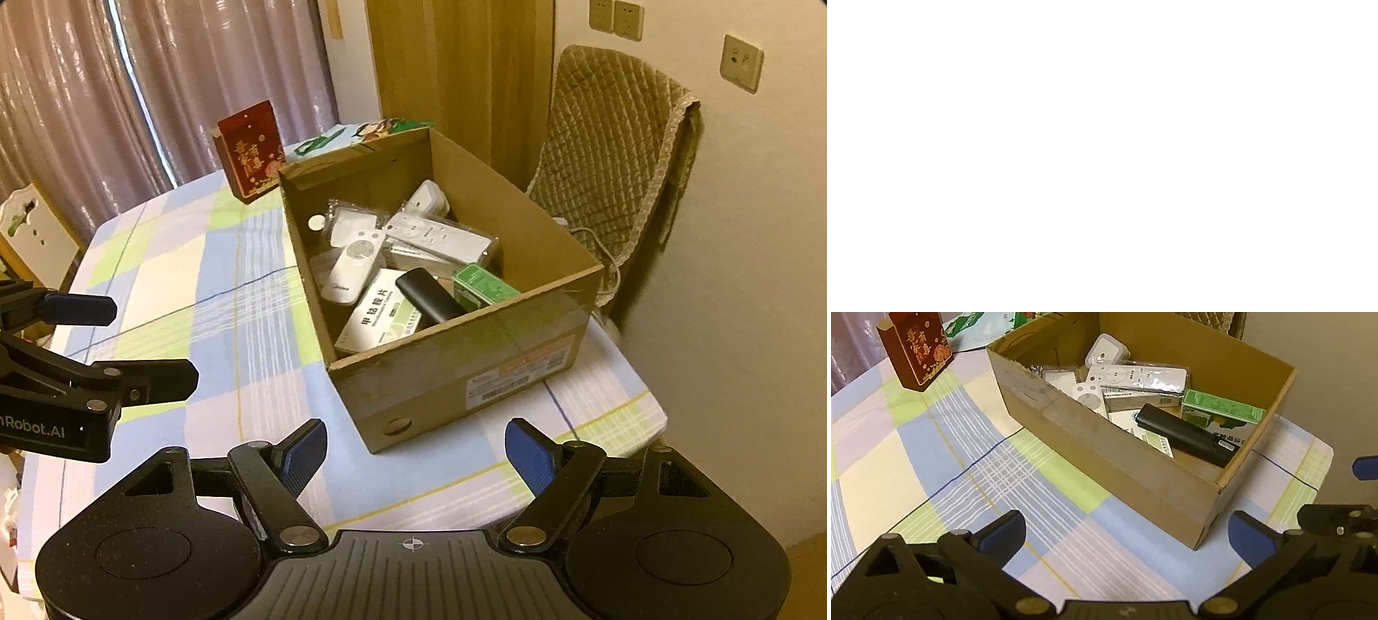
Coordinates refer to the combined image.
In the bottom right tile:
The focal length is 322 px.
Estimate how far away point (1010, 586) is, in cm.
6.5
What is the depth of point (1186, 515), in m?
0.29
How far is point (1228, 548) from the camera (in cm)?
33.3
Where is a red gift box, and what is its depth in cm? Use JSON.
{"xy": [918, 340], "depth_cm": 46.2}
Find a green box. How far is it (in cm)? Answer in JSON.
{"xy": [1224, 406], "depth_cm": 39.8}
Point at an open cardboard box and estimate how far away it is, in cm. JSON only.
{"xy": [1117, 458], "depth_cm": 31.3}
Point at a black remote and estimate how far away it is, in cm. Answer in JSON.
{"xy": [1185, 433], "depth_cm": 40.5}
